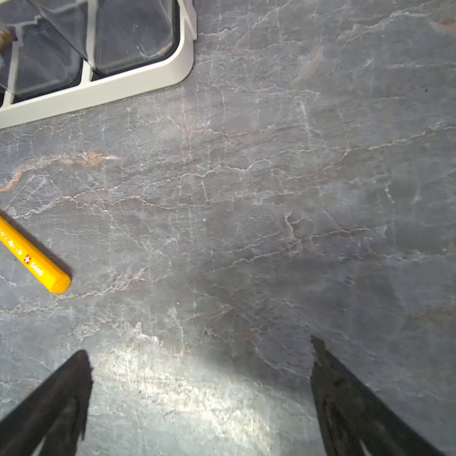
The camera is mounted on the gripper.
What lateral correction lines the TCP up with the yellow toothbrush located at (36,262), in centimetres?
11.8 cm left
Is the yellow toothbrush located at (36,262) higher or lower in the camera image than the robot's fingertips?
higher
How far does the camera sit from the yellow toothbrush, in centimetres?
18.4 cm
